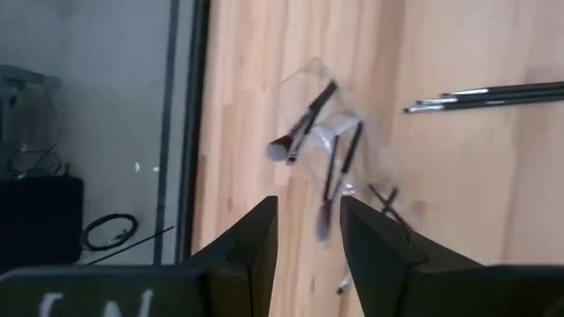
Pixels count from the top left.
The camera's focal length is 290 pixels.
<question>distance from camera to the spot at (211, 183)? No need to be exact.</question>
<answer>43cm</answer>
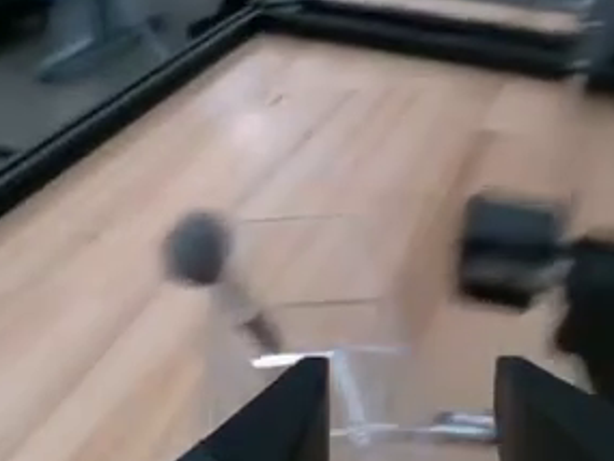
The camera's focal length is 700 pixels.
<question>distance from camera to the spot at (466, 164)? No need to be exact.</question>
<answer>50cm</answer>
